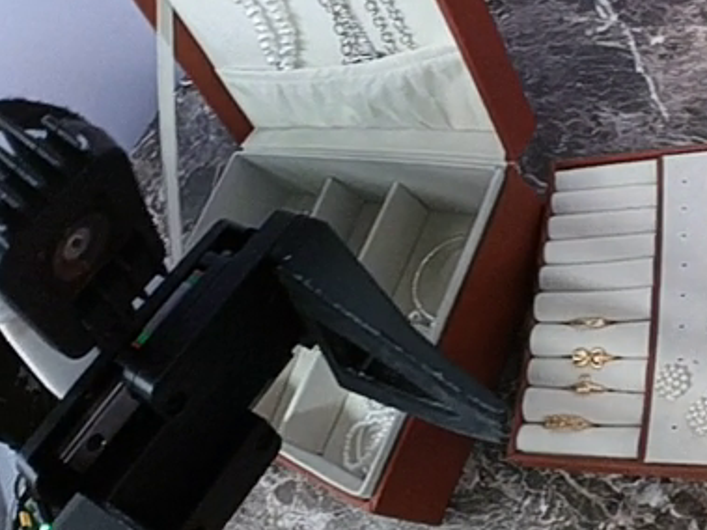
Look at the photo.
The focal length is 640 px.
Operator: Taking the spot at (239, 318) as the closer one, how much farther is the spot at (396, 64) in inches?
Robot: 5.0 inches farther.
Operator: Where along the depth axis is the spot at (312, 430), counting from the camera in inches?
Robot: I'd estimate 13.8 inches.
Operator: Depth estimate for the spot at (696, 30), please. (in inches)
Robot: Estimated at 12.8 inches.
